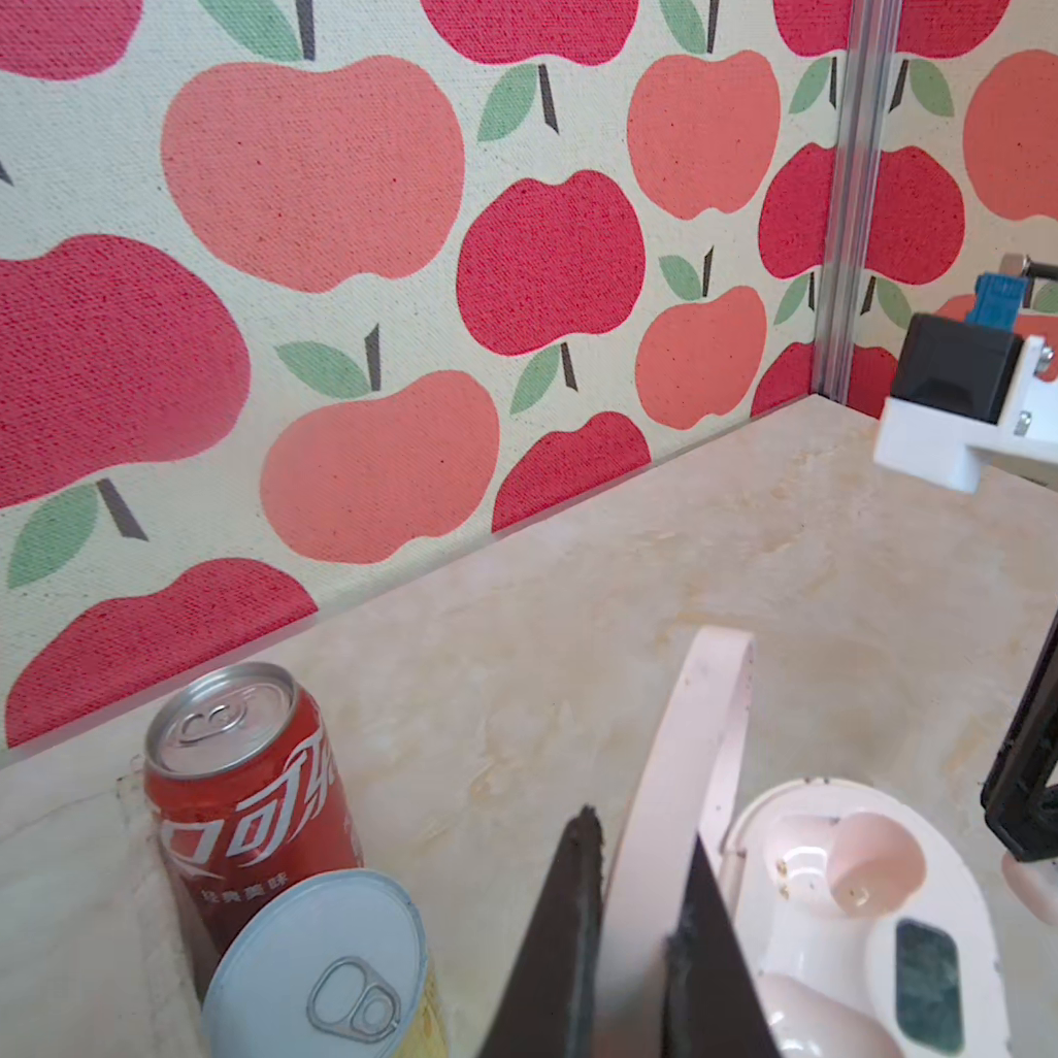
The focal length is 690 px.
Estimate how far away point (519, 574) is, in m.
0.53
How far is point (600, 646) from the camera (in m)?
0.47
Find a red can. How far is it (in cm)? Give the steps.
Pixel: (246, 794)
Opposite edges: (189, 685), (296, 881)
Size in pixels = √((296 - 189)² + (881 - 685)²) = 223 px
True size ≈ 8.5 cm
Depth = focal length · true size / size in pixels = 690 · 8.5 / 223 = 26.3 cm
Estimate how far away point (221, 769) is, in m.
0.25
